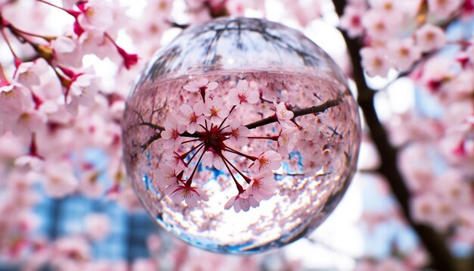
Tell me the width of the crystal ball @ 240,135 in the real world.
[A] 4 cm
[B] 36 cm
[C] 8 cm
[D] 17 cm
C
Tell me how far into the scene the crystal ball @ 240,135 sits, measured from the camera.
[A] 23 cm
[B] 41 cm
A
